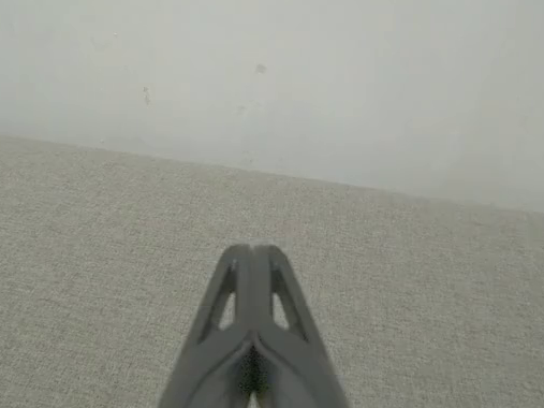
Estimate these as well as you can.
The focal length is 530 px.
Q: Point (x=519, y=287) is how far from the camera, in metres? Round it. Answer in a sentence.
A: The estimated depth of point (x=519, y=287) from the camera is 0.34 metres.
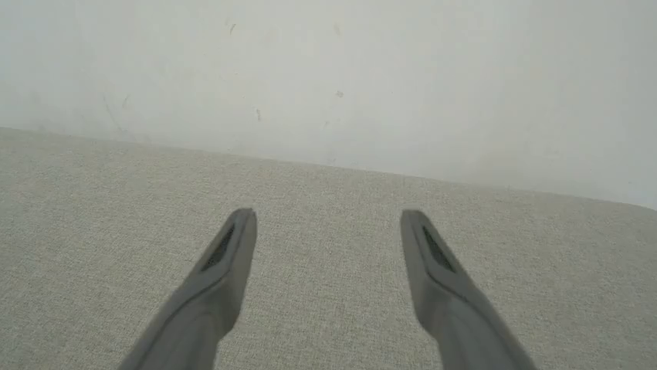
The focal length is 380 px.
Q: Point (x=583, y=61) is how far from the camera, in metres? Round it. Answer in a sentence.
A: The estimated depth of point (x=583, y=61) from the camera is 0.47 metres.
